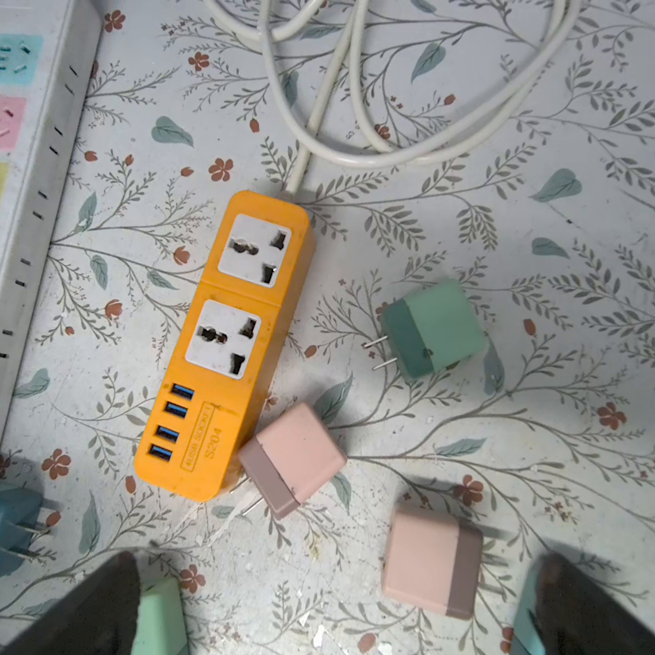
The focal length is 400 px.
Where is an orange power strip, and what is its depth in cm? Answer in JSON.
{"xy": [231, 342], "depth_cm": 21.7}
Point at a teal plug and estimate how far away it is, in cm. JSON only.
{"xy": [432, 332], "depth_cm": 21.6}
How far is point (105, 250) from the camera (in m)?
0.26
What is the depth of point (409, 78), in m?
0.27
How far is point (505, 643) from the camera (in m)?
0.21
